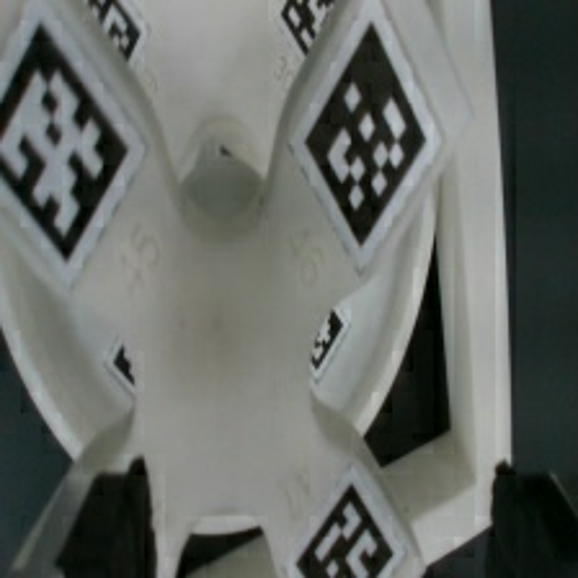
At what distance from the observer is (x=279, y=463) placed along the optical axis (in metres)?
0.104

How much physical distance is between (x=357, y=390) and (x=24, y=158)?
18.0 centimetres

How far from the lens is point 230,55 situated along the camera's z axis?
18.4 centimetres

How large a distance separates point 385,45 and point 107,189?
61 mm

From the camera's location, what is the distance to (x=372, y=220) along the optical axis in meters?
0.095

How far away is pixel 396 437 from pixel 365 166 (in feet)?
0.567

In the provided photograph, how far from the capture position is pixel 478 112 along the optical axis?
18.2cm

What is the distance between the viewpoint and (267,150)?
0.639 ft

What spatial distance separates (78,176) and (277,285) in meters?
0.043

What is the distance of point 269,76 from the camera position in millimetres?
188

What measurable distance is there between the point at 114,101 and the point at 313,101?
4.0 cm

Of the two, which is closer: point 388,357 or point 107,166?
point 107,166

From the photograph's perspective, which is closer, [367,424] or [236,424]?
[236,424]

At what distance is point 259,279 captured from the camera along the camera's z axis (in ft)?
0.307

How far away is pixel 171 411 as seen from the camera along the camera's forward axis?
0.097 metres

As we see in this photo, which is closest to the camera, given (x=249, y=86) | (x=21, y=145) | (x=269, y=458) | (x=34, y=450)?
(x=21, y=145)

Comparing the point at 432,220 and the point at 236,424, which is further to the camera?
the point at 432,220

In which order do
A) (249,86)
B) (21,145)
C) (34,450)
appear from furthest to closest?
(34,450) → (249,86) → (21,145)

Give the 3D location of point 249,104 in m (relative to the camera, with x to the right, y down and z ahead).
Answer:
(-0.020, -0.047, 0.189)

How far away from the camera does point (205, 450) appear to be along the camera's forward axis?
10.0 centimetres

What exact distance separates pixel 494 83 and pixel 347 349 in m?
0.102

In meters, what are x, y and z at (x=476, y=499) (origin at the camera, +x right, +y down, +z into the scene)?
(0.101, 0.067, 0.225)

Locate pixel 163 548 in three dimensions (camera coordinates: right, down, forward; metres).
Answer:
(-0.033, 0.038, 0.104)
